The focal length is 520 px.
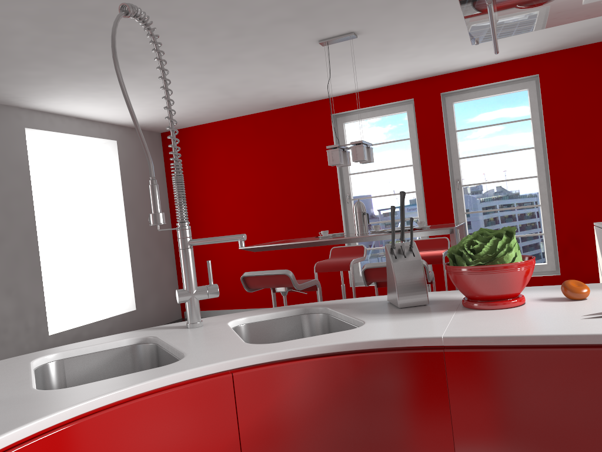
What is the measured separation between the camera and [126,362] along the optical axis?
1477 mm

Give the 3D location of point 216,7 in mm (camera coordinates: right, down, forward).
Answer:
(-552, -1420, 3390)

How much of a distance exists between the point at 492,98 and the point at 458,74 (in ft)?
1.52

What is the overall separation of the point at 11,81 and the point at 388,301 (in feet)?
13.6

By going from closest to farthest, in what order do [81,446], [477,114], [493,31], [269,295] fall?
1. [81,446]
2. [493,31]
3. [477,114]
4. [269,295]

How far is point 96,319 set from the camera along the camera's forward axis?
6.01 m

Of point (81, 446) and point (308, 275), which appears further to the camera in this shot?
point (308, 275)

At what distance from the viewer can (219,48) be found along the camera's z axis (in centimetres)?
416

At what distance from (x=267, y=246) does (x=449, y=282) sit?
8.69ft

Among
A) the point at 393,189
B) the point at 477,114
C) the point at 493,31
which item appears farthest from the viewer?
the point at 393,189

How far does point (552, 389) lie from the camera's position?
3.38 feet

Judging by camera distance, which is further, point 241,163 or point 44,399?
point 241,163

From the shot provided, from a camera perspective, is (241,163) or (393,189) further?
(241,163)

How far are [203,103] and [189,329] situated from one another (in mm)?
4753

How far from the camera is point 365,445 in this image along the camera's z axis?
3.78 ft

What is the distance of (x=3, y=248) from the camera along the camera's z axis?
16.0 feet

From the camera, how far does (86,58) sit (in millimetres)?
4056

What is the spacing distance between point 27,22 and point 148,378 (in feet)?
10.2

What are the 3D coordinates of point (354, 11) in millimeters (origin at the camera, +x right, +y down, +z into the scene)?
(379, -1527, 3716)

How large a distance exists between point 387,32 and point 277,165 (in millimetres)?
2693

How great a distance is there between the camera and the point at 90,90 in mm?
4918

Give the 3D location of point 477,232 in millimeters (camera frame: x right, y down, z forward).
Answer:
(487, 19, 1438)

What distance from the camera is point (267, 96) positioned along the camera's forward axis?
5.90m
